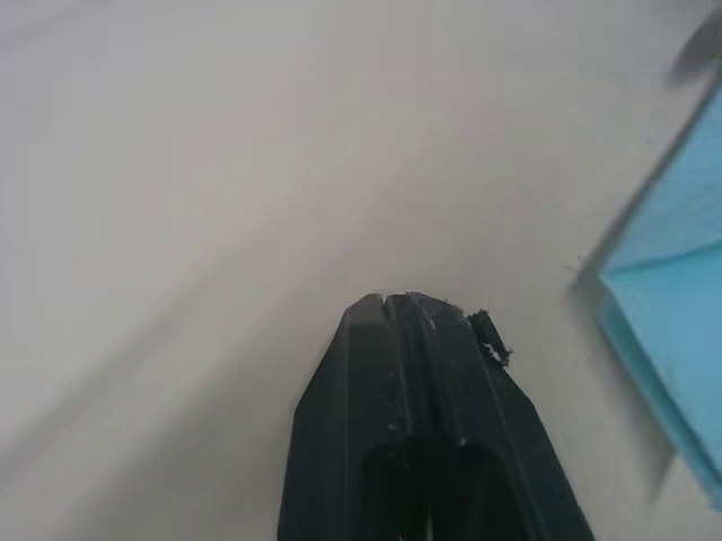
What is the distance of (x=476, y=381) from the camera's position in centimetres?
6.2

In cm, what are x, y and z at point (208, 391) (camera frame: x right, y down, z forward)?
(-3.0, 2.4, 8.7)

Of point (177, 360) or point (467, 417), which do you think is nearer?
point (467, 417)

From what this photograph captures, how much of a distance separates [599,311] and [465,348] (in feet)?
0.167

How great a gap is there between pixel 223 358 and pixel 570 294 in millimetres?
80

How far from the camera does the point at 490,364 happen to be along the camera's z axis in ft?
0.214

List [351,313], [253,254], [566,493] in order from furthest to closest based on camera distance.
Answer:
[253,254] > [351,313] > [566,493]

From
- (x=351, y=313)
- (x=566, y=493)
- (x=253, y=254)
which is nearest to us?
(x=566, y=493)

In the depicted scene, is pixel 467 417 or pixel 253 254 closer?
pixel 467 417

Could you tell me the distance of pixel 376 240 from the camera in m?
0.111

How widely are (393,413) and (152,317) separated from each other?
6.3 cm

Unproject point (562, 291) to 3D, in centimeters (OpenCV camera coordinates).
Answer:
(4.8, 0.5, 10.5)

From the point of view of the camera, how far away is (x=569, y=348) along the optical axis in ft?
0.320

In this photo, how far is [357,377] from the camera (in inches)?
2.52

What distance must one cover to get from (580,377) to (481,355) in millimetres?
44

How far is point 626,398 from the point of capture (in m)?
0.092

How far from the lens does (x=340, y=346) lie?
69mm

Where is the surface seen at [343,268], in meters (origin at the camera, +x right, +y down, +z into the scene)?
(-0.004, 0.000, 0.107)

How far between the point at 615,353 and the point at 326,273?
0.066m

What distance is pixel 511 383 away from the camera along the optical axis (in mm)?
64

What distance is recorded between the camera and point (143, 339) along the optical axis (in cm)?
9.5

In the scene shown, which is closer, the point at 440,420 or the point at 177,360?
the point at 440,420
